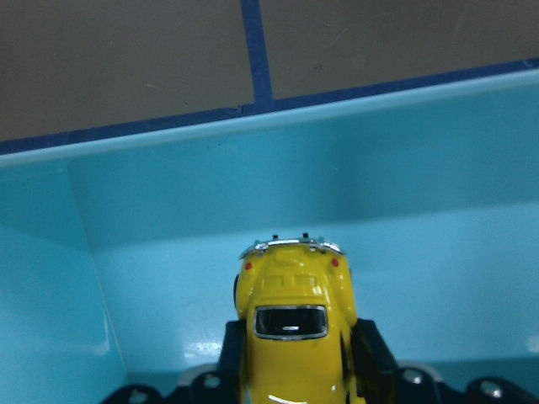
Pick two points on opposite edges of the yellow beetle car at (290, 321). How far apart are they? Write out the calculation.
True span ≈ 4.1 cm
Opposite edges: (246, 325), (356, 316)
Apparent span = √((356 - 246)² + (325 - 316)²) = 110 px
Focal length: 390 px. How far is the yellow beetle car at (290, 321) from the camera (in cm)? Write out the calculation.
Distance = focal length × true span / apparent span = 390 × 4.1 / 110 = 14.5 cm
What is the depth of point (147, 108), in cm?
23.0
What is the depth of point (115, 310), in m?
0.27
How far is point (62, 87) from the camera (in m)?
0.23
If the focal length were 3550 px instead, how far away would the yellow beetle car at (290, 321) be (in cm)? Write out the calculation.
Distance = focal length × true span / apparent span = 3550 × 4.1 / 110 = 132.3 cm
